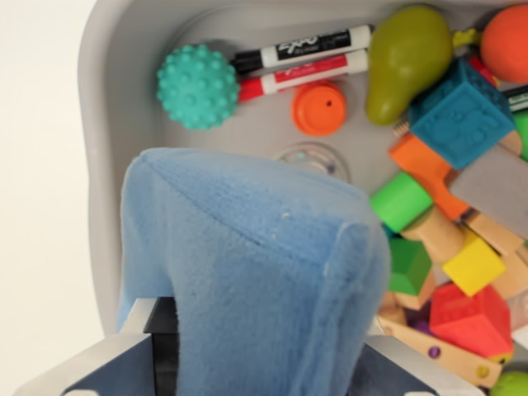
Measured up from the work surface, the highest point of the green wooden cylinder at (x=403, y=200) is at 2.9 cm.
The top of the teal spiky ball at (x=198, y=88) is 6.0 cm above the work surface.
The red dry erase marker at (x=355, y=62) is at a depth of 36.2 cm.
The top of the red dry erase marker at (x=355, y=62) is 1.6 cm above the work surface.
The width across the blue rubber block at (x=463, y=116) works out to 7.1 cm.
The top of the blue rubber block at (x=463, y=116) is 7.9 cm above the work surface.
